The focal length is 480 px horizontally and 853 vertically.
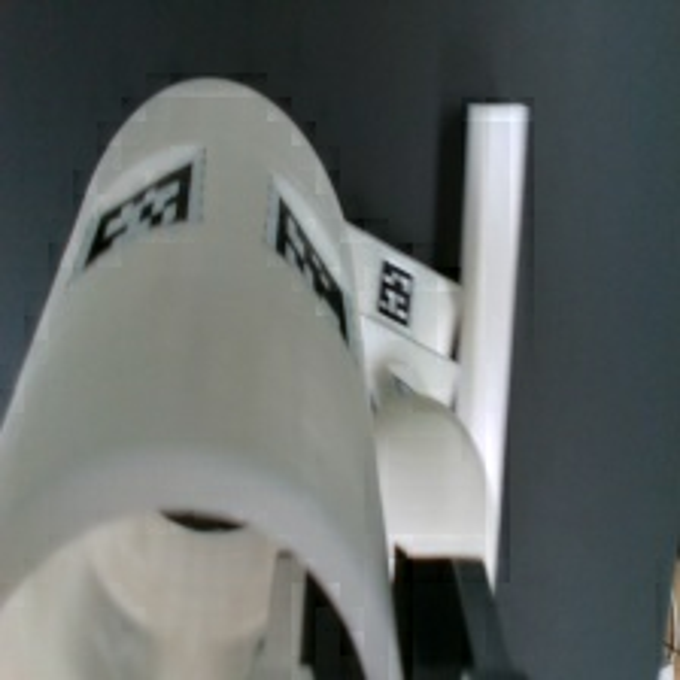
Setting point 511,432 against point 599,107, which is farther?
point 511,432

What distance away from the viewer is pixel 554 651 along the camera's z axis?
343mm

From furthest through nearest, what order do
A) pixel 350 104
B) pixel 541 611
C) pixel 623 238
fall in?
pixel 541 611 → pixel 623 238 → pixel 350 104

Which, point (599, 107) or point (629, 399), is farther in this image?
point (629, 399)

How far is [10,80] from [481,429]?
0.282m

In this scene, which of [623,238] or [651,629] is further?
[651,629]

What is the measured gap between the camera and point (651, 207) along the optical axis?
299 mm

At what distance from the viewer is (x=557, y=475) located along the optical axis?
1.059ft

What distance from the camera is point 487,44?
10.82 inches

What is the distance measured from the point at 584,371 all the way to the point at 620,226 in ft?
0.182

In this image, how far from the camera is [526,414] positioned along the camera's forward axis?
314 mm

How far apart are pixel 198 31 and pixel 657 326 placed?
30.0 centimetres

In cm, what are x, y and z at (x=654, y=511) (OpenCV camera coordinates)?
(21.4, 6.9, 33.3)

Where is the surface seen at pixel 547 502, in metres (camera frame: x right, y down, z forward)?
(0.137, 0.064, 0.325)

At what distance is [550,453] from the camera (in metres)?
0.320

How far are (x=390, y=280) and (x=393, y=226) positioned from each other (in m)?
0.023

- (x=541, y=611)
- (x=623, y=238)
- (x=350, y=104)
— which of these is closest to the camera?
(x=350, y=104)

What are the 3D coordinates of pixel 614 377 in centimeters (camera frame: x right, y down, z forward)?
(17.7, 1.6, 31.5)

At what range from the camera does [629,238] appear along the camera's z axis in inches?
11.85

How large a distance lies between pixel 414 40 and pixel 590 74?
10.6 centimetres

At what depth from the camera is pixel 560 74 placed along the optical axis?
0.281 meters

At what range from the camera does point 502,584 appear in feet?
1.090

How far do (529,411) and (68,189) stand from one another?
0.289m
